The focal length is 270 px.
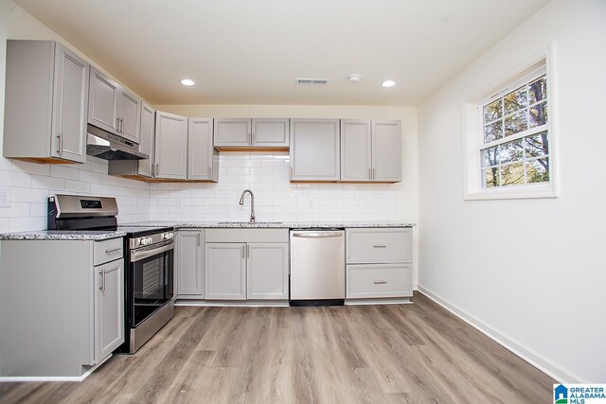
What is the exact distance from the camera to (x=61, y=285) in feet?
5.76

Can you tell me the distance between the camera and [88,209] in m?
2.40

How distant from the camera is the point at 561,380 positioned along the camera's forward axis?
5.68ft

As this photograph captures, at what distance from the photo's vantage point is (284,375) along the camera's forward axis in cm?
183

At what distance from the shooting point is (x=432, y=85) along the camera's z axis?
10.5 feet

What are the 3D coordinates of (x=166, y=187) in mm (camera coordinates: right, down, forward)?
(-1857, -193, 3660)

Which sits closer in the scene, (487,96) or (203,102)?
(487,96)

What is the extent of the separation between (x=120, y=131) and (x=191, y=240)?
1.30m

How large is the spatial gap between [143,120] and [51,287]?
182cm

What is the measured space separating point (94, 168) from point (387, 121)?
3.32m

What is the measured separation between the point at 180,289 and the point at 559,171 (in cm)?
353

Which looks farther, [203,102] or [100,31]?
[203,102]

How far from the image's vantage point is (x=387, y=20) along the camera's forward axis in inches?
80.9

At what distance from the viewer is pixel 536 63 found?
1994mm

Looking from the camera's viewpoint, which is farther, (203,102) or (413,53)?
(203,102)

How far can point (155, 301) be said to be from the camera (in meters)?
2.44

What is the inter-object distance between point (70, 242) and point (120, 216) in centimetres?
140

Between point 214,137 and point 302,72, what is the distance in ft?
4.45

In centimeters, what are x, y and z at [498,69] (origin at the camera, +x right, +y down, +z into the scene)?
(169, -114, 233)

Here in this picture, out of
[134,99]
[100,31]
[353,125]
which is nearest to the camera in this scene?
[100,31]

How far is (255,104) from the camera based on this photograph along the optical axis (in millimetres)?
3738

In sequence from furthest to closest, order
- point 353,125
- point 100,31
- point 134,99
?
1. point 353,125
2. point 134,99
3. point 100,31

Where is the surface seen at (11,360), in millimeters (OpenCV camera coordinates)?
(-1883, 1023, 1744)
